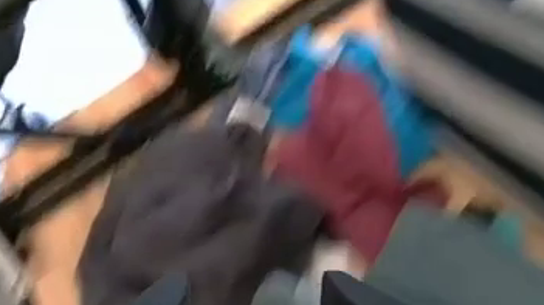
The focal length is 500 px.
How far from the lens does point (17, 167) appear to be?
788 mm

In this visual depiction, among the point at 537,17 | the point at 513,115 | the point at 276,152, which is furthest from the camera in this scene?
the point at 276,152

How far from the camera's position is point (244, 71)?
0.733 meters

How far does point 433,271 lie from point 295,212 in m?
0.139

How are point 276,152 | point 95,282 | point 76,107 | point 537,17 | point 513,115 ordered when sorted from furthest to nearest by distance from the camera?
point 76,107 → point 276,152 → point 95,282 → point 513,115 → point 537,17

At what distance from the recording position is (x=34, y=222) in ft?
2.296

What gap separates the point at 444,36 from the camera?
17.25 inches

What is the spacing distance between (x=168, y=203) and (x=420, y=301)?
252 millimetres

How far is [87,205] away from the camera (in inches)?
27.32

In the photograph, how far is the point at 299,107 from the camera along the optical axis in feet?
2.165

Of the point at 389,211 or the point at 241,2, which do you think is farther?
the point at 241,2

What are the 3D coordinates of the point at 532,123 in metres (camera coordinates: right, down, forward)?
(0.199, -0.021, 0.415)

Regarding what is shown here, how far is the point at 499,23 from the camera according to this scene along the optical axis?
368 mm

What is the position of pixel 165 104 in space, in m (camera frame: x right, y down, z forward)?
(-0.166, -0.073, 0.771)

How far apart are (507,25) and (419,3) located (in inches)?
3.62

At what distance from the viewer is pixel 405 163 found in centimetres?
57.3

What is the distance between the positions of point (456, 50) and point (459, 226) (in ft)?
0.515

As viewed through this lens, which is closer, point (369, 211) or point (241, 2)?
point (369, 211)

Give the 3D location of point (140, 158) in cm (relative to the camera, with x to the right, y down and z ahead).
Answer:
(-18.3, 0.9, 68.4)

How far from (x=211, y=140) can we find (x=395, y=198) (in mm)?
233

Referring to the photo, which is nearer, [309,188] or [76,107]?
[309,188]

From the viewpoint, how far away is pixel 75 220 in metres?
0.680

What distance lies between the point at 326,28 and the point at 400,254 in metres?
0.419
